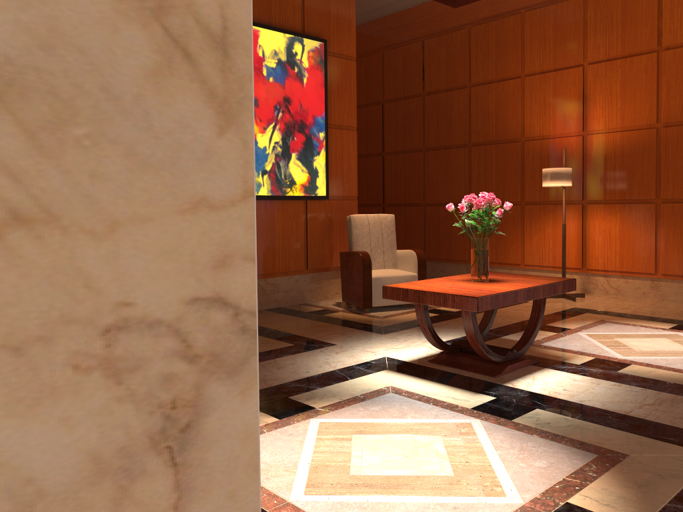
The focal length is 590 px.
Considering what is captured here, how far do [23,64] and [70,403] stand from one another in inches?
5.1

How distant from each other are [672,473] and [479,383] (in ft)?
4.16

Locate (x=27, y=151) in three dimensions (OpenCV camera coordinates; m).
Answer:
(-0.12, -0.03, 0.22)

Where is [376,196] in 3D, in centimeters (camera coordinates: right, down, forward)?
(55, -57, 936)

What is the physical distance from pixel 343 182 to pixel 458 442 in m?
4.43

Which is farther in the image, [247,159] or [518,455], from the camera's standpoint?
[518,455]

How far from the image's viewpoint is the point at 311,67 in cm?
630

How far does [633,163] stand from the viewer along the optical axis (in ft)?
21.2

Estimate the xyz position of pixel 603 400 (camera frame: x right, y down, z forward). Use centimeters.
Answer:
(139, 89, 313)

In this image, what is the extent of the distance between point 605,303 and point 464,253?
2253 mm

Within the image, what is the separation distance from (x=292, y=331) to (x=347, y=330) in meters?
0.46

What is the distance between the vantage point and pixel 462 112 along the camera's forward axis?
26.6 feet

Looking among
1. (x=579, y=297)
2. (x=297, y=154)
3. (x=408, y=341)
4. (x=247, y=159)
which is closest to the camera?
(x=247, y=159)

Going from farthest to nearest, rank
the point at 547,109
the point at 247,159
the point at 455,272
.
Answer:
the point at 455,272, the point at 547,109, the point at 247,159

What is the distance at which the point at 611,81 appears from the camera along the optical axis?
661cm

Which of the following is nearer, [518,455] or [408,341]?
[518,455]

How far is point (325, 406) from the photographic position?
3087 mm

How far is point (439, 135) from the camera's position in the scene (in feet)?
27.6

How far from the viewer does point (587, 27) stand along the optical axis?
6812 millimetres

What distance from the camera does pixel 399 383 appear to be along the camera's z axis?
137 inches

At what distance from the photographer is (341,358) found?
4.07 metres

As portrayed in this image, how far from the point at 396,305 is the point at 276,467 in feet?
13.0

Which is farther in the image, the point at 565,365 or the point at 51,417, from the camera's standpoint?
the point at 565,365
